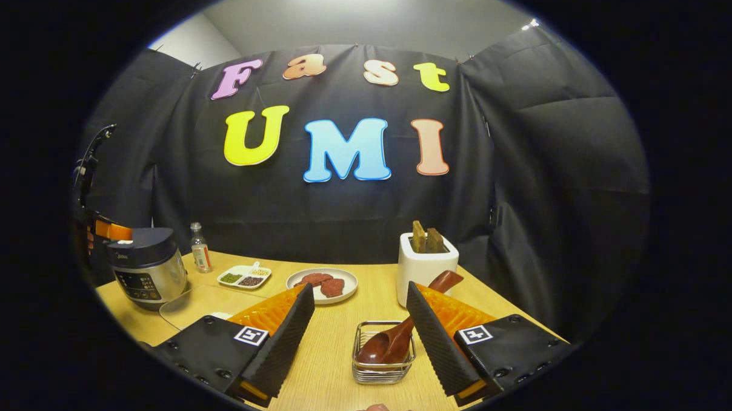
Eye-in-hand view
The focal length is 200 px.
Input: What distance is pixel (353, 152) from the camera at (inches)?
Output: 30.0in.
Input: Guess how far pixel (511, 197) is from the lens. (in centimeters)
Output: 70.9cm.
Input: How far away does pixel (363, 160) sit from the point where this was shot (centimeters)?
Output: 76.7cm.
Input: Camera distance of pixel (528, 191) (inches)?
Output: 24.0in.
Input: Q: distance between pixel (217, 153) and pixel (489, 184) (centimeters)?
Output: 130.0cm.
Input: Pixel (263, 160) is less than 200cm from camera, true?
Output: Yes.
